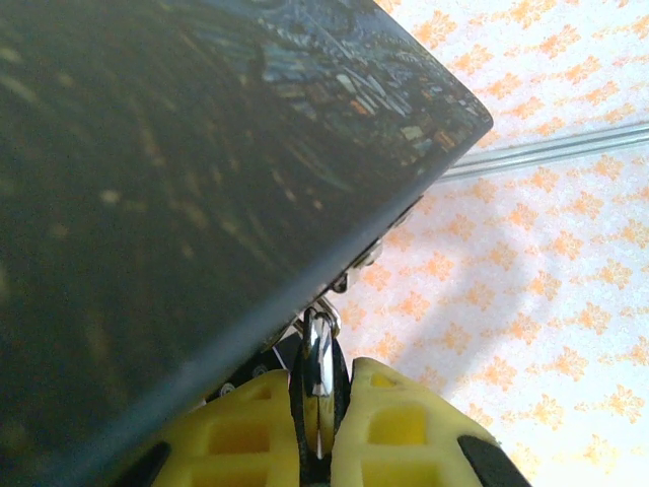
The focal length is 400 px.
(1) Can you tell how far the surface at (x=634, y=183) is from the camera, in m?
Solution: I'd say 0.775 m.
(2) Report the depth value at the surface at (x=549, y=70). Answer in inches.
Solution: Around 24.4 in.
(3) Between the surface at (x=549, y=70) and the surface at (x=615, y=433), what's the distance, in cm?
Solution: I get 59.6 cm.
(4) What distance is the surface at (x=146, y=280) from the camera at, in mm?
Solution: Roughly 47 mm from the viewpoint.
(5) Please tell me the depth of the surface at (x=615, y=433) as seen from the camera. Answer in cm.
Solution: About 64.7 cm from the camera.
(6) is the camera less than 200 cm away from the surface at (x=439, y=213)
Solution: yes
